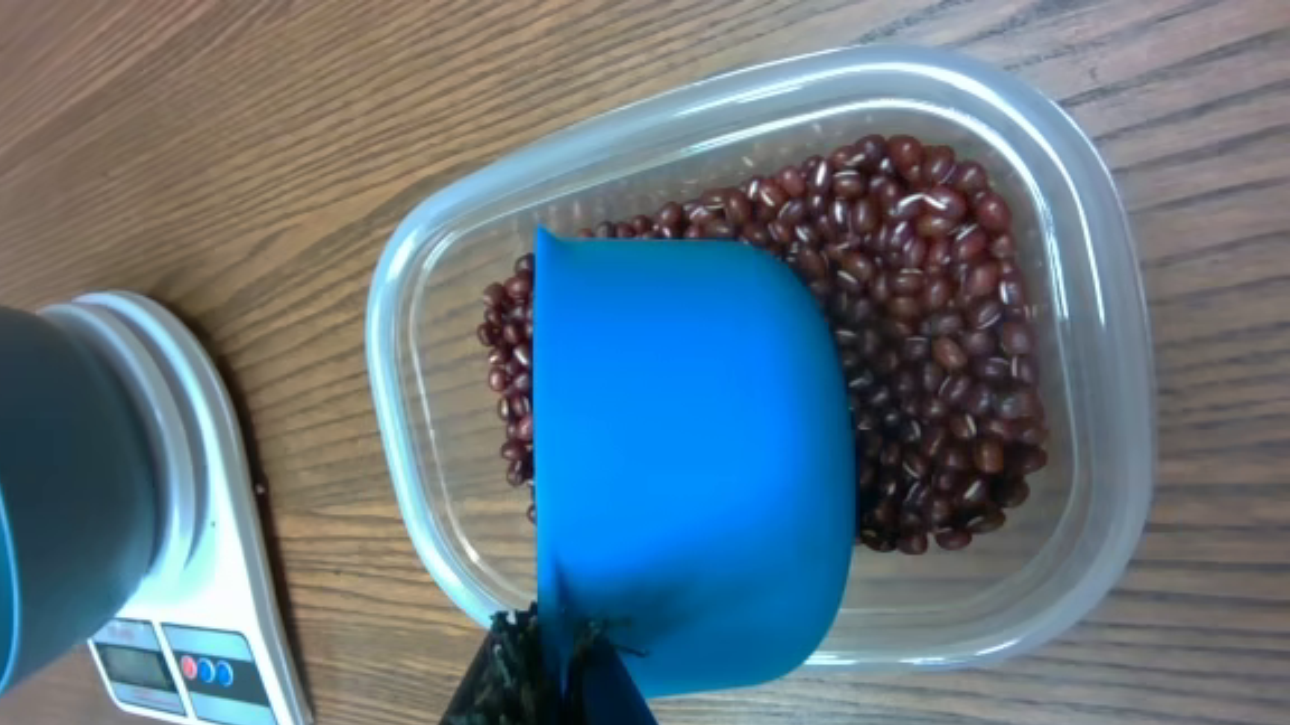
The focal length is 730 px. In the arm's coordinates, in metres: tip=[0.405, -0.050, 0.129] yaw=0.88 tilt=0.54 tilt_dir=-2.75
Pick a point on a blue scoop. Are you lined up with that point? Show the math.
Blue scoop: at (695, 493)
Going straight down, the gripper lands at: (607, 624)
Error right in the image ≈ 0.009 m
Error up in the image ≈ 0.018 m
Image right, in the arm's axes = (cos(yaw), sin(yaw)) = (cos(0.88), sin(0.88)) = (0.637, 0.771)
Image up, in the arm's axes = (-sin(yaw), cos(yaw)) = (-0.771, 0.637)
Move = error right × image right + error up × image up = 0.009 × (0.637, 0.771) + 0.018 × (-0.771, 0.637) = (-0.008, 0.018) m
New position = tip + move = (0.405, -0.050) + (-0.008, 0.018) = (0.397, -0.032) m
Length of the move = √((-0.008)² + 0.018²) = 0.01970 m
Lined up (within 0.02 m)? 0.01970 < 0.02, so yes
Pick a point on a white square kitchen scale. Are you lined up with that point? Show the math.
White square kitchen scale: at (193, 647)
Going straight down, the gripper lands at: (607, 624)
Error right in the image ≈ -0.270 m
Error up in the image ≈ -0.132 m
Image right, in the arm's axes = (cos(yaw), sin(yaw)) = (cos(0.88), sin(0.88)) = (0.637, 0.771)
Image up, in the arm's axes = (-sin(yaw), cos(yaw)) = (-0.771, 0.637)
Move = error right × image right + error up × image up = -0.270 × (0.637, 0.771) + (-0.132) × (-0.771, 0.637) = (-0.070, -0.292) m
New position = tip + move = (0.405, -0.050) + (-0.070, -0.292) = (0.335, -0.342) m
Length of the move = √((-0.070)² + (-0.292)²) = 0.300 m
Lined up (within 0.02 m)? 0.300 ≥ 0.02, so no
